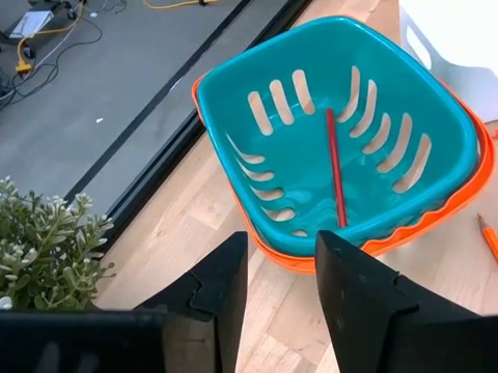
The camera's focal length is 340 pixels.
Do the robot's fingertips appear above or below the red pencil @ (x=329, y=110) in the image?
In the image, the robot's fingertips are below the red pencil @ (x=329, y=110).
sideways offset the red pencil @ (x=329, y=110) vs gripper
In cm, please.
I'd say 7.4 centimetres to the right.
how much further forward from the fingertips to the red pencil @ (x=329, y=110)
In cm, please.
Estimated 28.7 centimetres.
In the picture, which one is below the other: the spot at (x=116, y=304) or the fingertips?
The spot at (x=116, y=304) appears below the fingertips in the picture.
